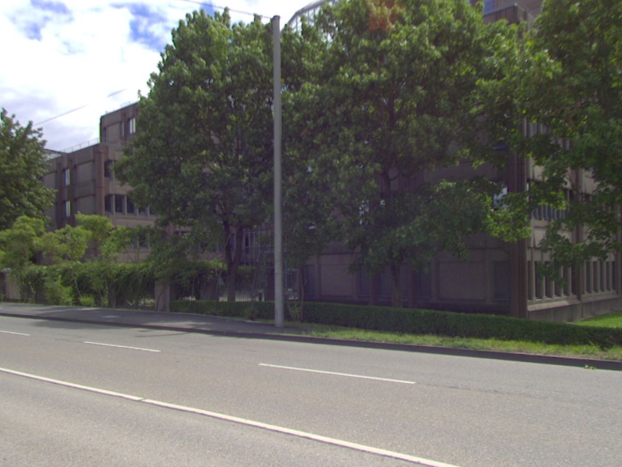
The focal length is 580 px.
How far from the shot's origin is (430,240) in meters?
17.0

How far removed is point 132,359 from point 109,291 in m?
19.8

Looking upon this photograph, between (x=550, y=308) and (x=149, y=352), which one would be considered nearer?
(x=149, y=352)

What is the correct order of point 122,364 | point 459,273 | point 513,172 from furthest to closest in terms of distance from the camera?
point 459,273 > point 513,172 > point 122,364

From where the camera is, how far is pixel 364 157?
17.3 metres

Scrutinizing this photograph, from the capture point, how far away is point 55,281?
3000 centimetres

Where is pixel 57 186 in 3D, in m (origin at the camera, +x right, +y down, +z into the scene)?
(-24.87, -4.49, 55.71)

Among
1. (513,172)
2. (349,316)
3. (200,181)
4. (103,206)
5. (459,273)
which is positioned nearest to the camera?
(349,316)

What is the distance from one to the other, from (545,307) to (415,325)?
11.0 metres

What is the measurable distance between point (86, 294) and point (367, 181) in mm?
20567

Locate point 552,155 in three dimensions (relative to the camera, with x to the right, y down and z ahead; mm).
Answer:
(7260, -2263, 17877)

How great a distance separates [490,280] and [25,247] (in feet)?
86.1

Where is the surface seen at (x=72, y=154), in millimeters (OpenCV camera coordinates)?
(-22534, -7241, 53954)

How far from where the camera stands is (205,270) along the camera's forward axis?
92.4 ft

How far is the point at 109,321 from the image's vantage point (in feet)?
65.4

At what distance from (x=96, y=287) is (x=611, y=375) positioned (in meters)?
23.3

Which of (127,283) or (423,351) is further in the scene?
(127,283)

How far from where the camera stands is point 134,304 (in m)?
28.8

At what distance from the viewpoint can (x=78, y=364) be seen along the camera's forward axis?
33.5ft

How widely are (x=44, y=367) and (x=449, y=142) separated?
1281cm

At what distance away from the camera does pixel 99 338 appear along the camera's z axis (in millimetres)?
15231

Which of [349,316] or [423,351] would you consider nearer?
[423,351]

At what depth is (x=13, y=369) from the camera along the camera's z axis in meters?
9.59
